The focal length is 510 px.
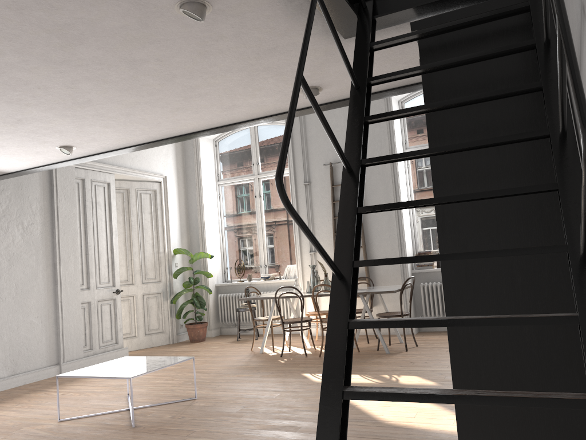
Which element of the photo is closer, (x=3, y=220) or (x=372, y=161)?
(x=372, y=161)

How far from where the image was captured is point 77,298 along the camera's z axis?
7.03m

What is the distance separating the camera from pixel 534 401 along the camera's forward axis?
1456 mm

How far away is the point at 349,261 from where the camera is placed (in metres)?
1.94

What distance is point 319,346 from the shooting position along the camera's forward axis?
284 inches

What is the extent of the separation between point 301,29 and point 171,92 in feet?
3.99

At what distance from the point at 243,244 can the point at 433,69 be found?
24.6 feet

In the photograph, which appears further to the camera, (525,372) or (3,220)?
(3,220)

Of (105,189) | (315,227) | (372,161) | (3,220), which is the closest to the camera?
(372,161)

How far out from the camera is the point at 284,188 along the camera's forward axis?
60.1 inches

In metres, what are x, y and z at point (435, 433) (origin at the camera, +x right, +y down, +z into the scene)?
(0.95, 1.39, 3.36)

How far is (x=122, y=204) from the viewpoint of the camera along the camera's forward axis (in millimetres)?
8427

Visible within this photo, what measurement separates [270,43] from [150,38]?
0.67 m

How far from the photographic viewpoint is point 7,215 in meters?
6.22

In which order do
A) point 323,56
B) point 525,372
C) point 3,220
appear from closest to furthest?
point 525,372 → point 323,56 → point 3,220

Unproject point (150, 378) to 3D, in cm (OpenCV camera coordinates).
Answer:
(-165, 179, 590)

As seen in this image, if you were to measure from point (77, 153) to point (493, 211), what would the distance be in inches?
163

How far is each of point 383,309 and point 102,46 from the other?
20.0 ft

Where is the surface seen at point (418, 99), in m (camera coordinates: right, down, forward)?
(2.04, -2.04, 8.28)

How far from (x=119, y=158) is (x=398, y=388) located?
7.25 metres

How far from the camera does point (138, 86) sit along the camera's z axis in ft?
11.2

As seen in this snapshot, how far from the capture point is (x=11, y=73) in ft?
10.0

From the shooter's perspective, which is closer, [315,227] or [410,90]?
[410,90]
